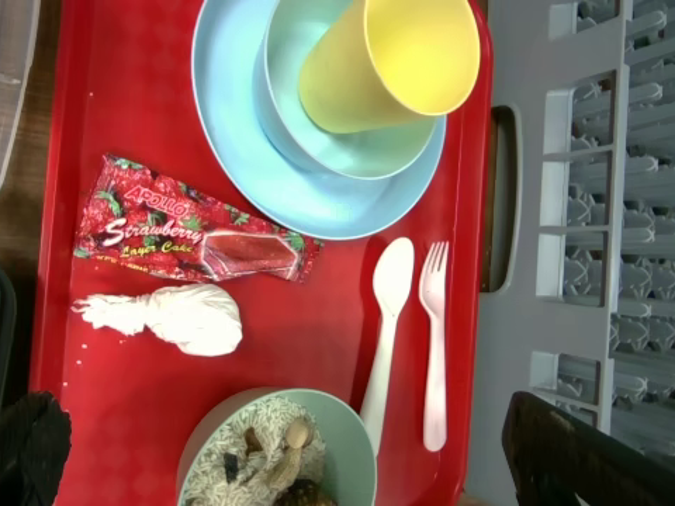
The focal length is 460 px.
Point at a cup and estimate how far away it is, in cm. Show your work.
Position in the image: (384, 49)
Edges: (303, 66), (478, 66)
Apparent size = 478 - 303 = 175 px
Real size ~ 9.8 cm
Distance from the camera = focal length * real size / apparent size = 460 * 9.8 / 175 = 25.8 cm
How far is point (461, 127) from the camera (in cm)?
35.4
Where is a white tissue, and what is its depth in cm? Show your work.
Position in the image: (190, 314)
Edges: (86, 320), (239, 320)
Apparent size = 239 - 86 = 153 px
Real size ~ 7.8 cm
Distance from the camera = focal length * real size / apparent size = 460 * 7.8 / 153 = 23.5 cm
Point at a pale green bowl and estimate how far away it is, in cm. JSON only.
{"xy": [349, 475], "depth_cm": 28.0}
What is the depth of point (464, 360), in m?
0.348
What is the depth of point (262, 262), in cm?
27.6
